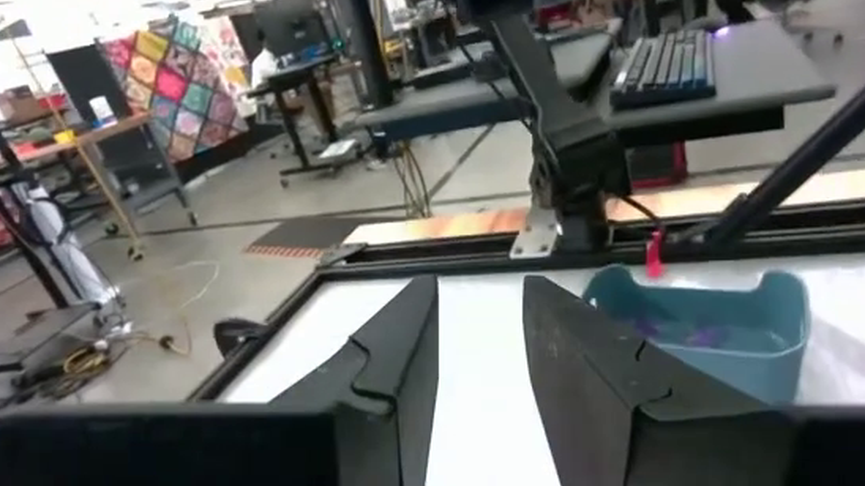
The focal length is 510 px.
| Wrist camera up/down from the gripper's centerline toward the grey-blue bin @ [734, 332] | down |
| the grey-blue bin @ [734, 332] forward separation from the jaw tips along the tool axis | 25.2 cm |
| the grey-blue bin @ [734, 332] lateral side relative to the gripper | right |
